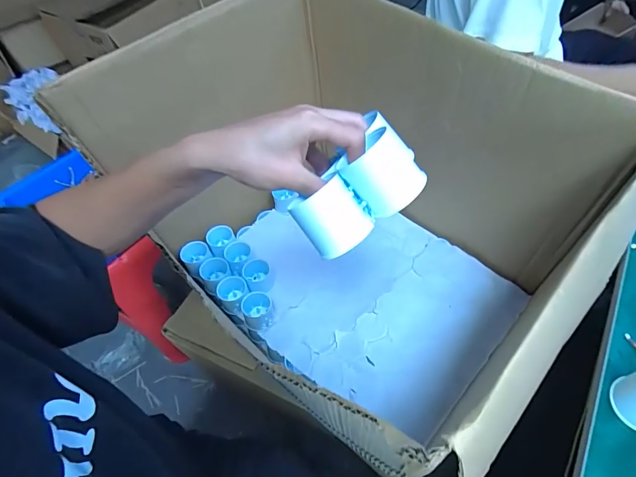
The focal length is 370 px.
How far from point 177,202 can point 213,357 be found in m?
0.445

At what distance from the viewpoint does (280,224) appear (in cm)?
81.7

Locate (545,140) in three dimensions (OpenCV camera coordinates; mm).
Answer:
(299, -128, 469)

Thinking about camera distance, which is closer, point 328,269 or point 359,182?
point 359,182

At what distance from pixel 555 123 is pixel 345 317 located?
45.0cm

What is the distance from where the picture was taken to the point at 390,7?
0.525m

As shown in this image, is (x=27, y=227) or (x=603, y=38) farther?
(x=603, y=38)

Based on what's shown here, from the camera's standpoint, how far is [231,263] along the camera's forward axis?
0.720 metres

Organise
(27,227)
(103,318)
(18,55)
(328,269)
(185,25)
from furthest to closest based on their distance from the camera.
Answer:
(18,55) → (328,269) → (185,25) → (103,318) → (27,227)

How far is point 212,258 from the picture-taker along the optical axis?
2.375ft

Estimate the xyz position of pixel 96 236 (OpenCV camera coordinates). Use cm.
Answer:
(-21.3, -0.1, 38.6)

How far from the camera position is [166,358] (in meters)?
1.167

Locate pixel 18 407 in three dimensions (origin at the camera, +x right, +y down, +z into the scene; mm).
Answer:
(-176, 100, 236)

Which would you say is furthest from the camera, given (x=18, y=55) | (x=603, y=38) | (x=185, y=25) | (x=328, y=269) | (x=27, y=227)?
(x=18, y=55)

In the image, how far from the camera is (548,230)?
22.03 inches

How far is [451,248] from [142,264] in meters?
0.706

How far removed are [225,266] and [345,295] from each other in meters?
0.234

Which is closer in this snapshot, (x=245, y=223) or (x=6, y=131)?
(x=245, y=223)

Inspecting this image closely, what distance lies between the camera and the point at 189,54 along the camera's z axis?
21.12 inches

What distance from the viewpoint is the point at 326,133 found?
0.294 metres

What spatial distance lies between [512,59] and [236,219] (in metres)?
0.561

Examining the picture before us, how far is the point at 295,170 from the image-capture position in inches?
12.06

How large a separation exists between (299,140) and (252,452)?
47.6 cm
